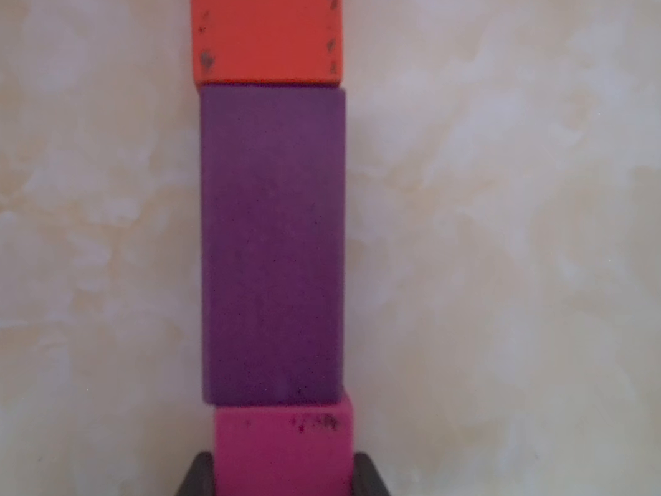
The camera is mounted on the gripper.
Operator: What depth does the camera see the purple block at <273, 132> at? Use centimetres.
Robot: 8.1
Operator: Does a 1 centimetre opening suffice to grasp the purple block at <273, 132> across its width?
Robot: no
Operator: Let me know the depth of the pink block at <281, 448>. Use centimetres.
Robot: 8.3
